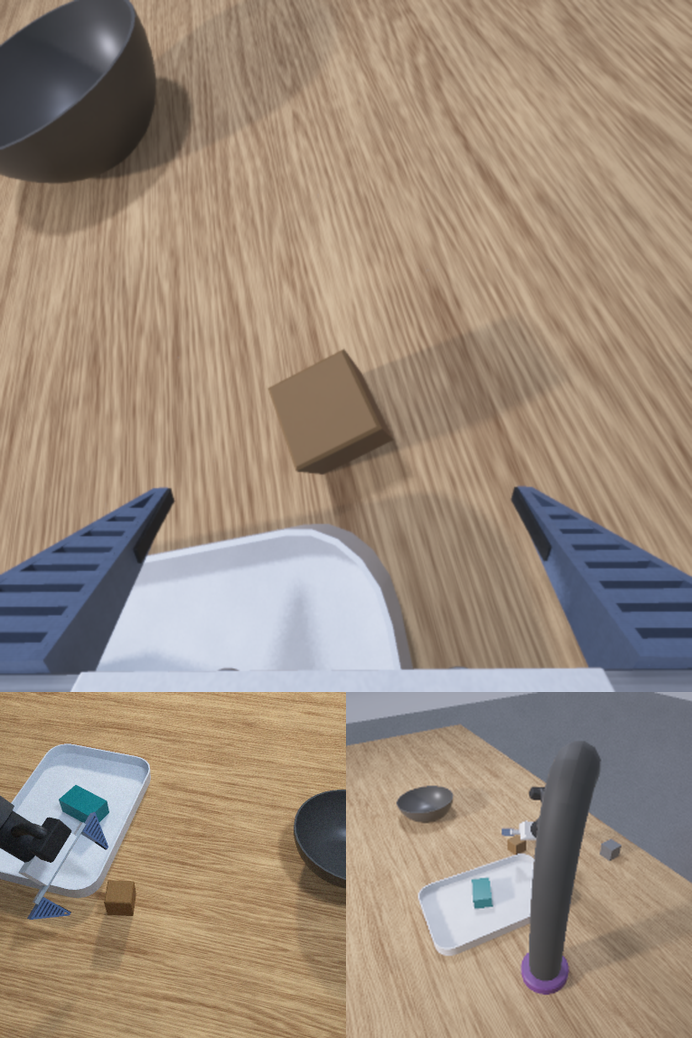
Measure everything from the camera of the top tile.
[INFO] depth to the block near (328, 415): 5.7 in
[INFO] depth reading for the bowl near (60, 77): 13.4 in
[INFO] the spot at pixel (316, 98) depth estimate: 11.1 in
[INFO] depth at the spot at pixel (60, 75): 13.3 in
